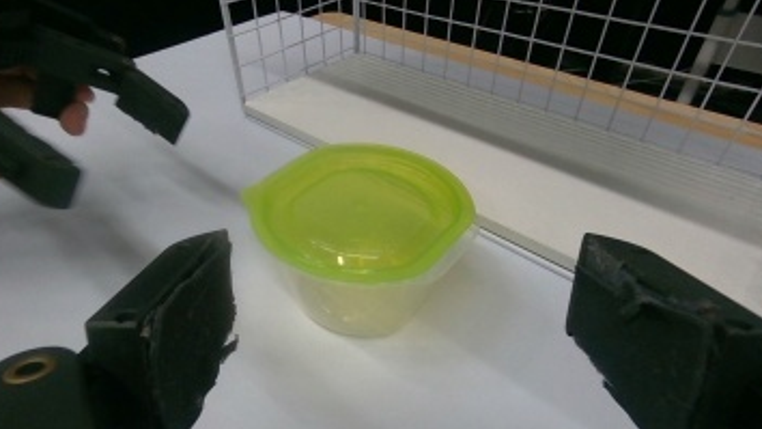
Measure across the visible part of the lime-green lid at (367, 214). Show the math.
Actual size ≈ 10.5 cm
Edges: (250, 214), (474, 214)
Size in pixels = 474 - 250 = 224 px
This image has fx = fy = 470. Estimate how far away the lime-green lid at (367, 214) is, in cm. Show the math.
Distance from the camera = focal length · actual size / size in pixels = 470 · 10.5 / 224 = 22.0 cm
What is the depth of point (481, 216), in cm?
29.5
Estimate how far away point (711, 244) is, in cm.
27.0
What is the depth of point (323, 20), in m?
0.631
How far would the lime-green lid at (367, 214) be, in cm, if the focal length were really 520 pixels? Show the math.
Distance from the camera = focal length · actual size / size in pixels = 520 · 10.5 / 224 = 24.4 cm
